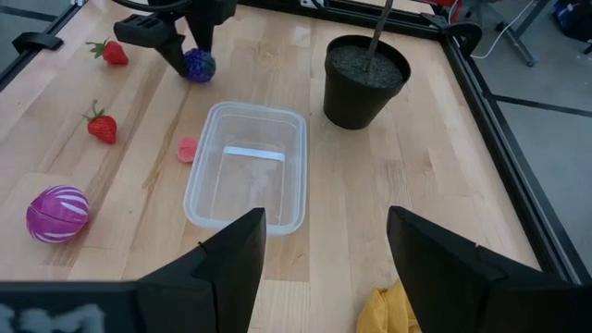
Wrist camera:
Along the approach direction, how far is the striped magenta fruit near column 58, row 208 past the fingertips?
Answer: 147mm more.
The purple bumpy fruit near column 200, row 63 is on the left or the right of the end effector?
Answer: Pretty sure it's left.
Could you say whether the small pink fruit near column 188, row 144 or the red strawberry near column 102, row 128 is closer to the end effector tips?
Answer: The small pink fruit sits closer.
Project the fingertip-to-purple bumpy fruit near column 200, row 63 vector onto the approach axis: how long is it?
Answer: The purple bumpy fruit near column 200, row 63 is 368mm ahead.
up or down in the cam view to aim at the purple bumpy fruit near column 200, row 63
Answer: Looks like up.
is the gripper right of the striped magenta fruit near column 58, row 208
True or false?
Answer: true
